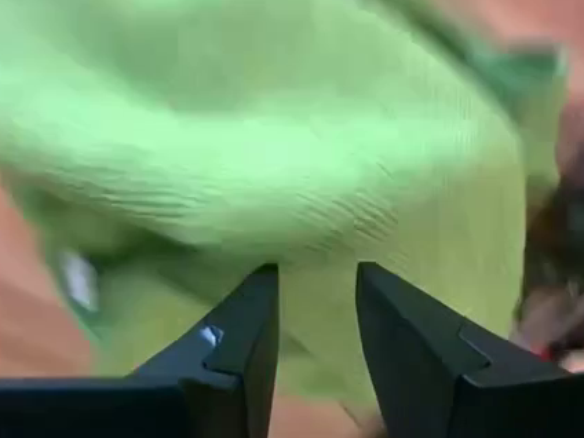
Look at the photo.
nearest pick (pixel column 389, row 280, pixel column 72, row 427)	Pixel column 72, row 427
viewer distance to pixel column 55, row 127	11 cm
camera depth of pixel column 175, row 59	12 cm
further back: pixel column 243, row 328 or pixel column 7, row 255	Pixel column 7, row 255
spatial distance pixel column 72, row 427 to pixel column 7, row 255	35 cm
